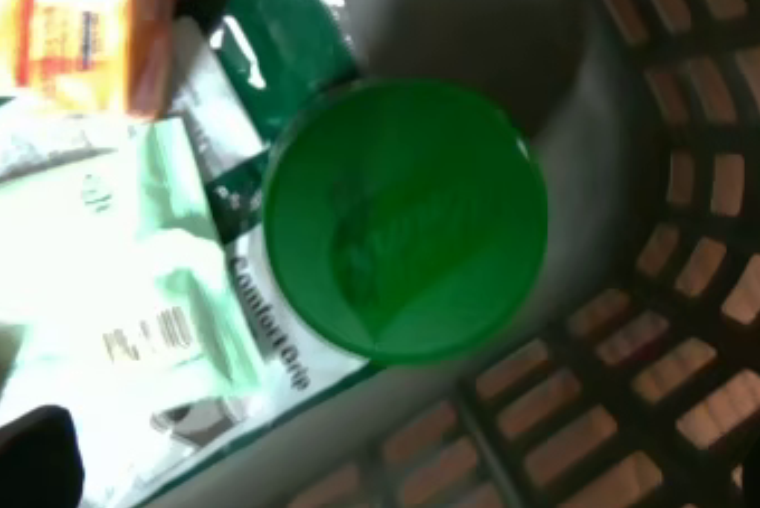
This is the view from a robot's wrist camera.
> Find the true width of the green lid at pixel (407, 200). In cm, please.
6.1 centimetres
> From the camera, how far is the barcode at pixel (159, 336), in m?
0.212 metres
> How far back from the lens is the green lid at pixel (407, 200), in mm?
159 millimetres
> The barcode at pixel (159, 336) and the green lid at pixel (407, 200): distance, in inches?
3.9 inches
